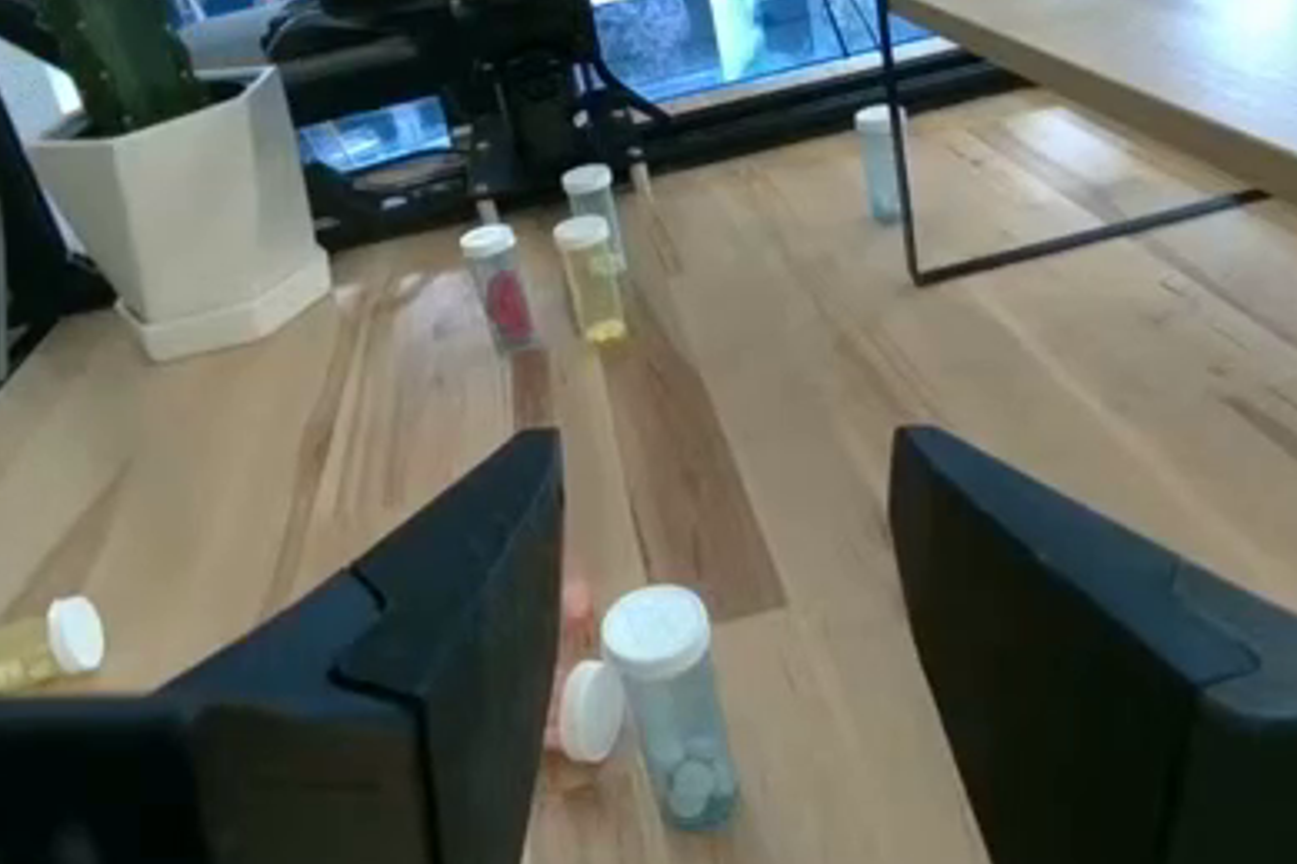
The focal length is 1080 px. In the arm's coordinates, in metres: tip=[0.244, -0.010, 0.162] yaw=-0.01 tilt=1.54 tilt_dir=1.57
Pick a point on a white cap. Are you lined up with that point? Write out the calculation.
White cap: pixel (655, 632)
Going straight down, the gripper lands: below the picture
Offset right in the picture ≈ -0.030 m
Offset up in the picture ≈ 0.115 m
Picture right, in the arm's axes = (cos(yaw), sin(yaw)) = (cos(-0.01), sin(-0.01)) = (1.000, -0.010)
Picture up, in the arm's axes = (-sin(yaw), cos(yaw)) = (0.010, 1.000)
Move = offset right × picture right + offset up × picture up = -0.030 × (1.000, -0.010) + 0.115 × (0.010, 1.000) = (-0.029, 0.115) m
Goal = tip + move = (0.244, -0.010) + (-0.029, 0.115) = (0.215, 0.105) m
Length of the move = √((-0.029)² + 0.115²) = 0.119 m
Lined up (within 0.02 m)? 0.119 ≥ 0.02, so no
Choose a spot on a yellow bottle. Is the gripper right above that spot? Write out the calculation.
Yellow bottle: pixel (15, 655)
Going straight down, the gripper lands: below the picture
Offset right in the picture ≈ -0.280 m
Offset up in the picture ≈ 0.218 m
Picture right, in the arm's axes = (cos(yaw), sin(yaw)) = (cos(-0.01), sin(-0.01)) = (1.000, -0.010)
Picture up, in the arm's axes = (-sin(yaw), cos(yaw)) = (0.010, 1.000)
Move = offset right × picture right + offset up × picture up = -0.280 × (1.000, -0.010) + 0.218 × (0.010, 1.000) = (-0.278, 0.221) m
Goal = tip + move = (0.244, -0.010) + (-0.278, 0.221) = (-0.034, 0.211) m
Length of the move = √((-0.278)² + 0.221²) = 0.355 m
Lined up (within 0.02 m)? 0.355 ≥ 0.02, so no
